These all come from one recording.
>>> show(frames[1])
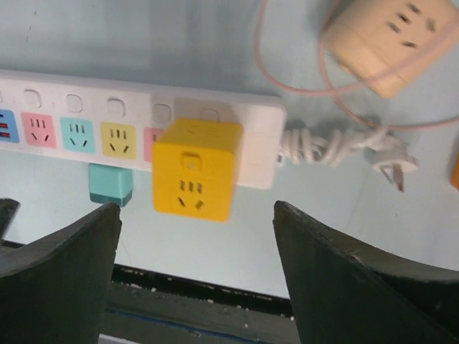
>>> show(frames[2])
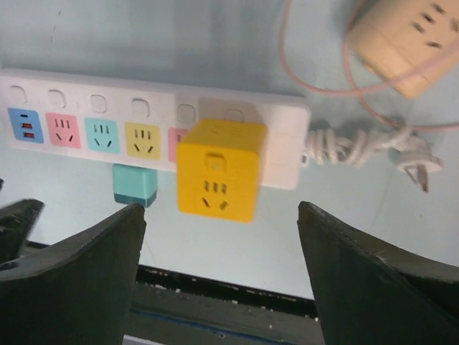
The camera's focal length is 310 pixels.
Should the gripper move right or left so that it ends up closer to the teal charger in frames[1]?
Left.
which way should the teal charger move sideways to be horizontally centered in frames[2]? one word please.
Right.
